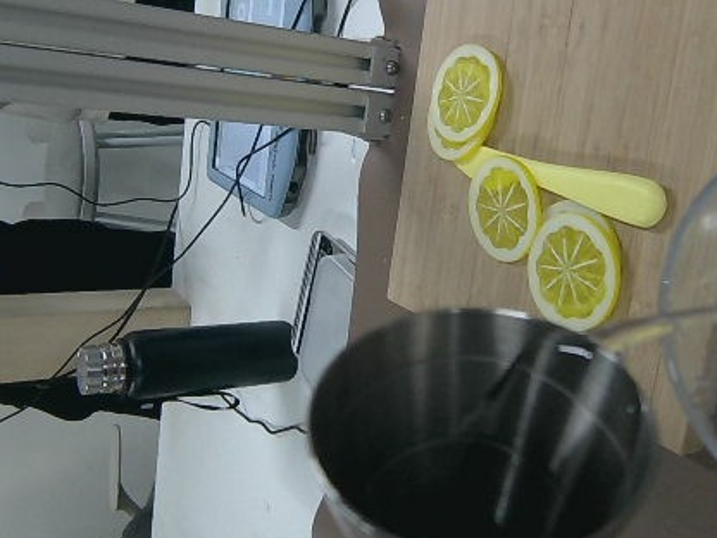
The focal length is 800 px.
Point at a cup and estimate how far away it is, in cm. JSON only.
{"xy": [481, 442], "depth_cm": 18.3}
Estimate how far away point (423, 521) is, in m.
0.183
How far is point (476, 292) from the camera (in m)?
0.464
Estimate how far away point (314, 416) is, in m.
0.157
